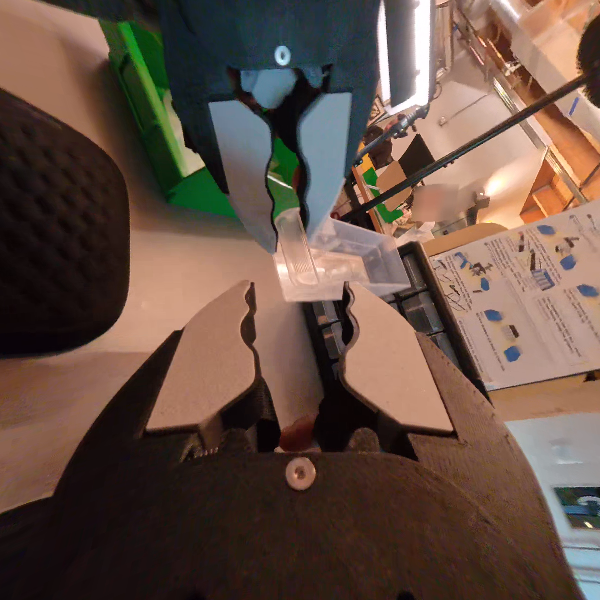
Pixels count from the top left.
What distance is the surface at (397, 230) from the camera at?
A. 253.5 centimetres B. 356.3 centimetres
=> A.
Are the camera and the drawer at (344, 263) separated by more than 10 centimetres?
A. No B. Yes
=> B.
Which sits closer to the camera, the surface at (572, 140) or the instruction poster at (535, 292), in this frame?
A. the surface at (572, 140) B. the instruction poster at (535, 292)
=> B.
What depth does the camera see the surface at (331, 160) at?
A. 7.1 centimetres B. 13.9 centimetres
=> B.
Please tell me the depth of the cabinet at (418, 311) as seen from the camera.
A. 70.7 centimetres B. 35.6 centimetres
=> B.
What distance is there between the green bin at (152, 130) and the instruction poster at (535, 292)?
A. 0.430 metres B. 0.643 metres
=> B.
